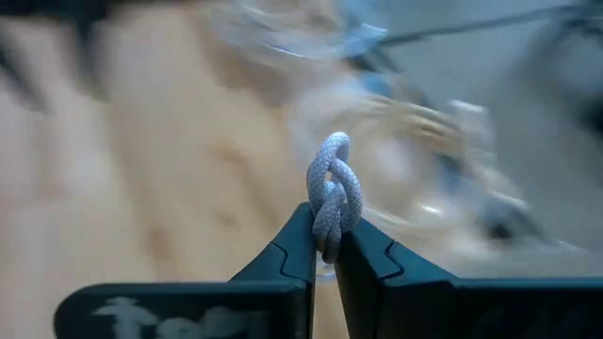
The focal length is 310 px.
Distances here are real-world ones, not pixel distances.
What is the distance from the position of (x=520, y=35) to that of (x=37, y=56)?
2.955 meters

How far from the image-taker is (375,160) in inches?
12.82

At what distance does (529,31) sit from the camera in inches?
93.70

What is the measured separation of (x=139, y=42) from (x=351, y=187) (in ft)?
1.431

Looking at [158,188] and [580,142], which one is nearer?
[158,188]

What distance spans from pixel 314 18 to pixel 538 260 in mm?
367

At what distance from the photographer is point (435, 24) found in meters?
2.177

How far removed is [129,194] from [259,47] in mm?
240

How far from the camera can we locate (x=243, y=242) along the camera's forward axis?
0.991 feet

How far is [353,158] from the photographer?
0.325 m

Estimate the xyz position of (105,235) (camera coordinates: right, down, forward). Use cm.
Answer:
(-17.8, 6.2, 27.9)

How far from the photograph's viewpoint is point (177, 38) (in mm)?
430

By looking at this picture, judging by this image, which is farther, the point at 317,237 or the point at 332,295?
the point at 332,295

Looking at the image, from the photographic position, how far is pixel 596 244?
144.3 cm

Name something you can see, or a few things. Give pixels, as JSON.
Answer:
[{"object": "white braided cable", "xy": [330, 193]}]

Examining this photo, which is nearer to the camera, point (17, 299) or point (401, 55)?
point (17, 299)

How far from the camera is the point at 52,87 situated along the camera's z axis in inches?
13.67

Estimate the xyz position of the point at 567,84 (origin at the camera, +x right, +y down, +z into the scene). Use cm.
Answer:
(185.8, -58.0, 209.5)
